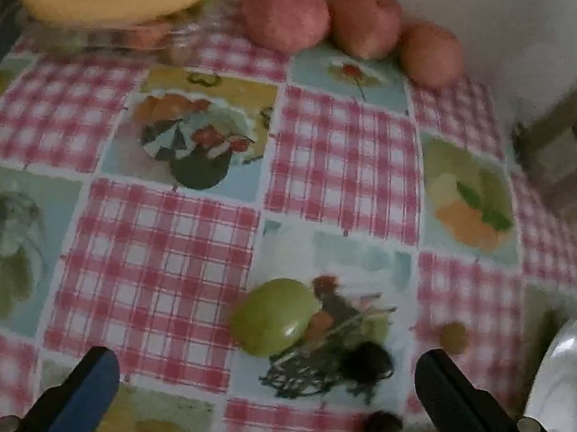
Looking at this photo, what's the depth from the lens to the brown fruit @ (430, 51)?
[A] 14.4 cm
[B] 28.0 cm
[B] 28.0 cm
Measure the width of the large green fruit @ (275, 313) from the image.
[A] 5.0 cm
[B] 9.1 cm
[A] 5.0 cm
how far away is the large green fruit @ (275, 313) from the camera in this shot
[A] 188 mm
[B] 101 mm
[A] 188 mm
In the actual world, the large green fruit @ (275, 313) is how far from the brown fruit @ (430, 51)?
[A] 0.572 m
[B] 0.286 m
[B] 0.286 m
